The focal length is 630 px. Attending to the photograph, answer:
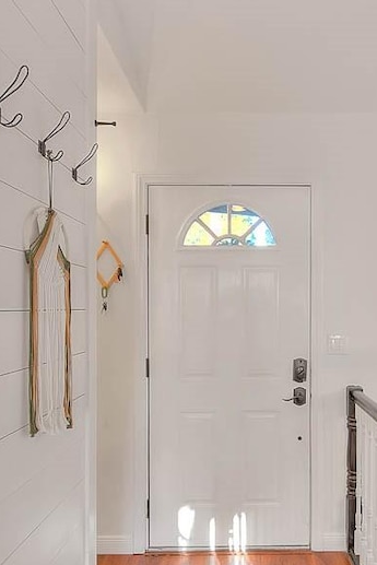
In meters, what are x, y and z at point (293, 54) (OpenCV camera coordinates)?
(0.48, -1.03, 2.99)

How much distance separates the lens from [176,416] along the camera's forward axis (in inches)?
130

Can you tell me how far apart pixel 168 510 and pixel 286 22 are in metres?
2.40

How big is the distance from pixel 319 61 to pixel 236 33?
431mm

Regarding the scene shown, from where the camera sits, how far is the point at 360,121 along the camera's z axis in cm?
336

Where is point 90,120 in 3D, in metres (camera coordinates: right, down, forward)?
(-0.31, -0.52, 2.19)

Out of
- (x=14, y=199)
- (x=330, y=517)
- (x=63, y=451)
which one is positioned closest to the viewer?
(x=14, y=199)

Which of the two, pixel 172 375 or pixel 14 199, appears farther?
pixel 172 375

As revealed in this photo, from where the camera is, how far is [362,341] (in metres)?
3.27

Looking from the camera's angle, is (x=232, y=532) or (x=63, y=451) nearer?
(x=63, y=451)

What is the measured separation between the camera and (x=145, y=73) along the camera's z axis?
314cm

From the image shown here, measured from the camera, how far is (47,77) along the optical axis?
1.75 metres

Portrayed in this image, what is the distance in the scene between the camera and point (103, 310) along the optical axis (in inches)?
133

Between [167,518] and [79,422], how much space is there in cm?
155

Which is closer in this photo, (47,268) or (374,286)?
(47,268)

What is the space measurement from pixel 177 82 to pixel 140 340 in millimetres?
1287

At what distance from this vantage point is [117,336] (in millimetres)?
3354

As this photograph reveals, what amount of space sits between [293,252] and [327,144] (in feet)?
1.94

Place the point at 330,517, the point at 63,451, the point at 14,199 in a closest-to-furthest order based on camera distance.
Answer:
1. the point at 14,199
2. the point at 63,451
3. the point at 330,517

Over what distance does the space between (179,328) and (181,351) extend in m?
0.12

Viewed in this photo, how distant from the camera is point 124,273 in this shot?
3375 mm

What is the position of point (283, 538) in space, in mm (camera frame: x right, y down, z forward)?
(501, 1360, 3192)

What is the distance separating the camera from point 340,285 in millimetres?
3301
